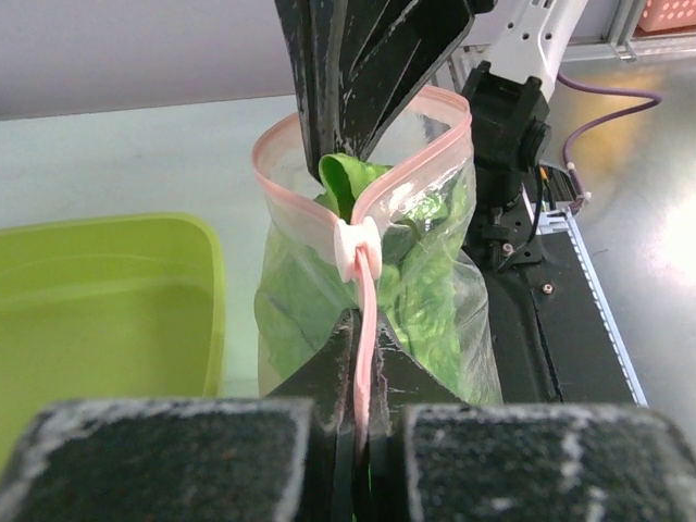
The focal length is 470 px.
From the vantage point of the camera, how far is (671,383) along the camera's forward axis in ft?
1.238

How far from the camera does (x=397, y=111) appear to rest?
0.167m

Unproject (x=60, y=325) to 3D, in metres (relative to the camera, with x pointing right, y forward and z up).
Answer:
(-0.286, 0.478, -0.065)

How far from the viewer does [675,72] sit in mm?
621

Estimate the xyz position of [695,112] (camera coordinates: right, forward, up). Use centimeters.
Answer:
(44.3, 57.0, 19.0)

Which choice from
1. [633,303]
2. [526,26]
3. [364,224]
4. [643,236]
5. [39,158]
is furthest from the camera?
[39,158]

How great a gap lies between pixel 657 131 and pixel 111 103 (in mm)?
795

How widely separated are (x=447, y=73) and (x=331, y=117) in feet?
1.929

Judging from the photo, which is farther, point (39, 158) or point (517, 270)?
point (39, 158)

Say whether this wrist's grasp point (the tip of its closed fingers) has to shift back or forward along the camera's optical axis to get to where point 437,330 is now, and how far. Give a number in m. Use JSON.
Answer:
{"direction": "forward", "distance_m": 0.019}

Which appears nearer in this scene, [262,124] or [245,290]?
[245,290]

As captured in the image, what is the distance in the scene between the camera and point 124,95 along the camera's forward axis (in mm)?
754

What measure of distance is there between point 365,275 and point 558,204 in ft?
1.471

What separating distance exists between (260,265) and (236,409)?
0.471m

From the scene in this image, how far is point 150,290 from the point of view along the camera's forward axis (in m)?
0.490

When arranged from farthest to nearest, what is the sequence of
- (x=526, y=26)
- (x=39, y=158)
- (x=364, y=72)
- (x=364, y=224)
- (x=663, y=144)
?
(x=39, y=158)
(x=663, y=144)
(x=526, y=26)
(x=364, y=72)
(x=364, y=224)

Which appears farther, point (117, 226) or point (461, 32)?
point (117, 226)

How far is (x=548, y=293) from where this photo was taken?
0.435 meters

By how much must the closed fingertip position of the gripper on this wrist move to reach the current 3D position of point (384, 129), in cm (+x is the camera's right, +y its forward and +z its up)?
(0.7, 1.6, 6.6)

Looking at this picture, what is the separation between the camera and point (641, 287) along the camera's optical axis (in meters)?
0.434

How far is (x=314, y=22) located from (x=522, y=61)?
0.309m

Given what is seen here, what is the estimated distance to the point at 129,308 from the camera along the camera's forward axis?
481mm

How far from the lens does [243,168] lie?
0.593m

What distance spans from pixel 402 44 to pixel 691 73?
2.188ft

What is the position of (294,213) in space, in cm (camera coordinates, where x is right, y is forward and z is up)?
(-1.6, 14.5, 1.5)

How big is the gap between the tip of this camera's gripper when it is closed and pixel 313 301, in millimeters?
21

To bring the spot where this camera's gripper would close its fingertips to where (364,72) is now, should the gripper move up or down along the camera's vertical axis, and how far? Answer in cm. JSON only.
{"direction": "up", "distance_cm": 8.2}
